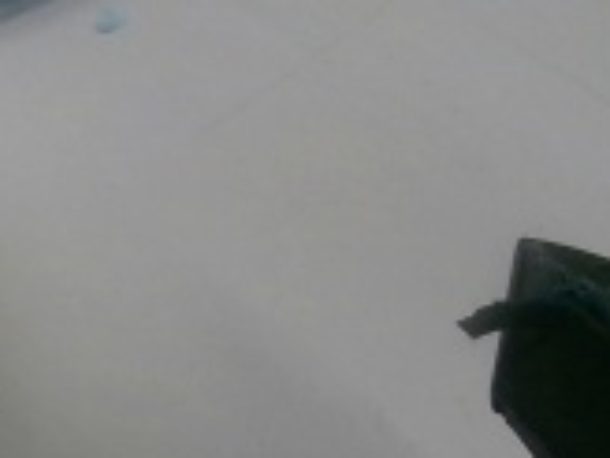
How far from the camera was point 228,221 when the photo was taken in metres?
0.196

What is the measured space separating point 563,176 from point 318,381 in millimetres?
120

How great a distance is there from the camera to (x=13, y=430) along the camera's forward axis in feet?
0.464

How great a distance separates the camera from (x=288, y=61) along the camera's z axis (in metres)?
0.248

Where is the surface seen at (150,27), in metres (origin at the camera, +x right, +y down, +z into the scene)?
(-0.046, -0.059, 0.236)

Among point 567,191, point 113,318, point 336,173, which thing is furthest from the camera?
point 567,191

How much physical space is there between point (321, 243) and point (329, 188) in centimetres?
2.0

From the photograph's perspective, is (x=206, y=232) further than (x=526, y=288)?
Yes

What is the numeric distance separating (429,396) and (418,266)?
38mm

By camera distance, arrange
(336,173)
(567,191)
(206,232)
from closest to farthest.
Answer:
(206,232) < (336,173) < (567,191)

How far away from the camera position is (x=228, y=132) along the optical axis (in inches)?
8.56

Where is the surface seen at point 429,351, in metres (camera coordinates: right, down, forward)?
(0.028, 0.028, 0.191)

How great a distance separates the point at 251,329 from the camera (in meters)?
0.177

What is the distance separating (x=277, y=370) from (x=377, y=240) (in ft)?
0.171

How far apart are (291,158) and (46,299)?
0.083 metres

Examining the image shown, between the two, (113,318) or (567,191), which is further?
(567,191)

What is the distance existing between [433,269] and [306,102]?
0.063 m

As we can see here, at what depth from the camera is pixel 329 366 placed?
0.585 feet

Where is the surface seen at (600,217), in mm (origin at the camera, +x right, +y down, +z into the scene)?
(83, -3, 249)

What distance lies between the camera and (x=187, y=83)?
0.738 ft

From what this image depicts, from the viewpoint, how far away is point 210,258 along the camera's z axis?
18.6 centimetres

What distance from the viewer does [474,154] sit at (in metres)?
0.248
